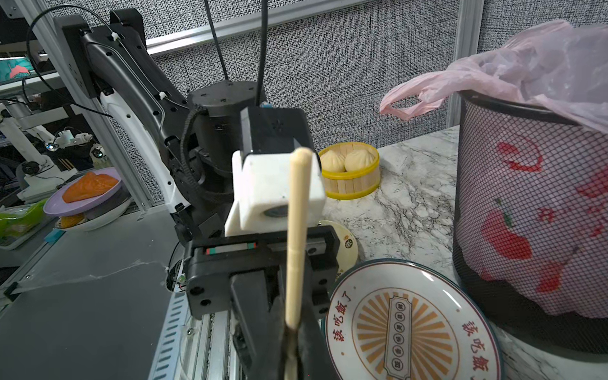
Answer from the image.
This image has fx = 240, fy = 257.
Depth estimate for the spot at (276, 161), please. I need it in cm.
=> Around 9.7 cm
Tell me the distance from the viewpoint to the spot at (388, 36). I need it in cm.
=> Around 66.2 cm
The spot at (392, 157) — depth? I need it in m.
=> Around 0.708 m
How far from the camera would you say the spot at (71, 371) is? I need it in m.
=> Around 0.367 m
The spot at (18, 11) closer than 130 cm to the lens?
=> Yes
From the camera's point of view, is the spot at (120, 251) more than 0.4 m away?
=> Yes
